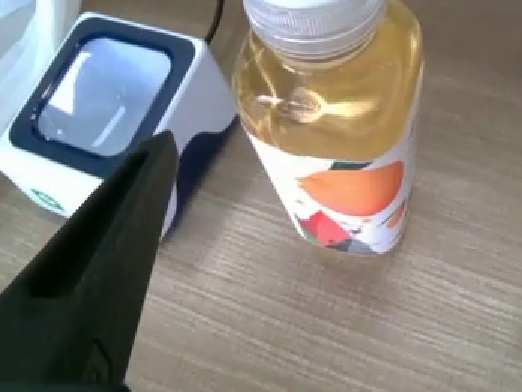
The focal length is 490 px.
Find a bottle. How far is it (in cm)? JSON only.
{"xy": [327, 71], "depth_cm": 14.3}
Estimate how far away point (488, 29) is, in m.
0.356
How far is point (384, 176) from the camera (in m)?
0.177
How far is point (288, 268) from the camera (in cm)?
28.3
